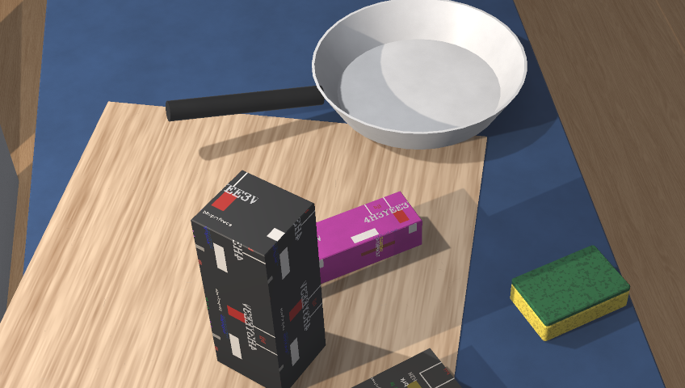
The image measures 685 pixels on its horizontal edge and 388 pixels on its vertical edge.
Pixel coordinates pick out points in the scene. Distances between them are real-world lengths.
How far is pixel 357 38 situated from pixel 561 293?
44.2 cm

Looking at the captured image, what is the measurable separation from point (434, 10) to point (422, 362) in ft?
1.653

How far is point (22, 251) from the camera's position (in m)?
2.282

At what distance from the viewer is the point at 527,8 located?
109.21 inches

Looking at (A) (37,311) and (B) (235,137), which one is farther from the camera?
(B) (235,137)

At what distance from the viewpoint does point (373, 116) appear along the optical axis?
1296 millimetres

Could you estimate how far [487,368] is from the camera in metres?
1.056

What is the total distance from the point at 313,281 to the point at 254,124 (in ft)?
1.130

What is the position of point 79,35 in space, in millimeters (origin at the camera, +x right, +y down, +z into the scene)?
(-324, -194, 1429)

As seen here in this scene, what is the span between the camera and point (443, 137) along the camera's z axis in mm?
1229

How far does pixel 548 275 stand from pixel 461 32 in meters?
0.391

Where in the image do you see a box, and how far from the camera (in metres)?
[261,280], 0.931 metres

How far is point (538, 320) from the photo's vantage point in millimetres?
1067

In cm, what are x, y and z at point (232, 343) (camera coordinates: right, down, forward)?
(-9.8, 13.3, 103.2)

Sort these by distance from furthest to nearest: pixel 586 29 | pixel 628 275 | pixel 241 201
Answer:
pixel 586 29 > pixel 628 275 > pixel 241 201

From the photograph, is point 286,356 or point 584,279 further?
point 584,279

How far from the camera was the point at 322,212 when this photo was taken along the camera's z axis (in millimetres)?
1201

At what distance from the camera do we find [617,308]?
1094 mm
